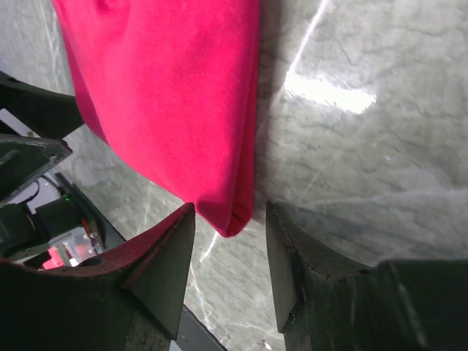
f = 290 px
Work out how far left or right the red cloth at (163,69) is from the claw. Measure in centimetres. Roughly is fine.
3 left
Along the approach direction, how far is the red cloth past the fingertips, in centimetres? Roughly is fine. Number only.
4
